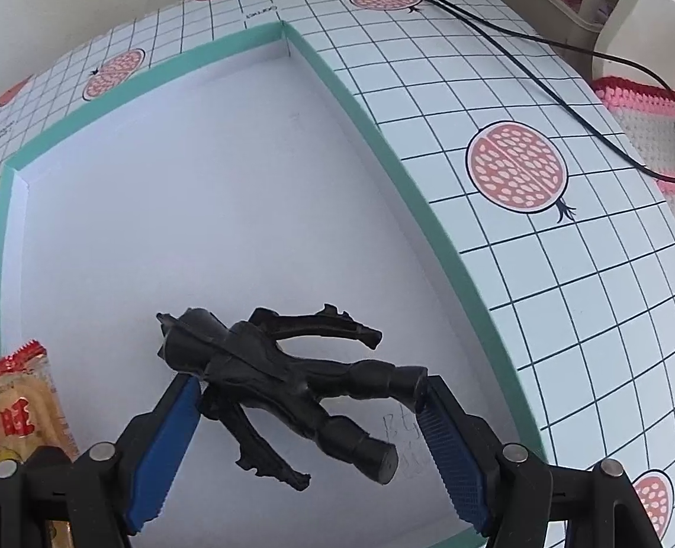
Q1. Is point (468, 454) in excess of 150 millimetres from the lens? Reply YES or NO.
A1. NO

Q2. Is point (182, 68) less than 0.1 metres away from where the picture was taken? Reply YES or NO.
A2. NO

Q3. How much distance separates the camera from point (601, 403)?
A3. Approximately 14 centimetres

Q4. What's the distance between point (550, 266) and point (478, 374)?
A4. Approximately 7 centimetres

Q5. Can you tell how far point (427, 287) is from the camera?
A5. Approximately 16 centimetres

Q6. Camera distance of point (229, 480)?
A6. Approximately 13 centimetres

